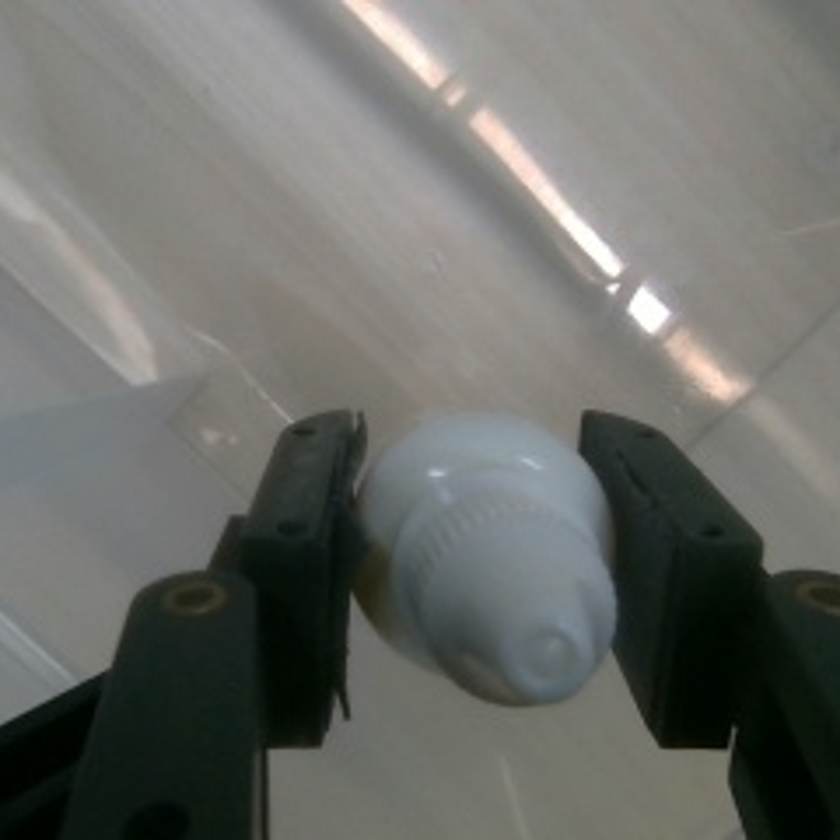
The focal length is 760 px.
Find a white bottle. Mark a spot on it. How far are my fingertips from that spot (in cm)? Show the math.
Where the fingertips would meet: at (454, 464), depth ~ 11.2 cm
White bottle: at (484, 579), depth ~ 7.1 cm
Forward = object depth - fingertip depth = 7.1 - 11.2 = -4.1 cm
Right of the fingertips ~ 0.0 cm
Down from the fingertips ~ 0.8 cm
Total distance = sqrt(forward**2 + right**2 + down**2) = sqrt((-4.1)**2 + 0.0**2 + 0.8**2) = 4.2 cm
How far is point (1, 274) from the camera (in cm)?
17.4
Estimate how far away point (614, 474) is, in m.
0.092
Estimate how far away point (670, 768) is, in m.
0.191
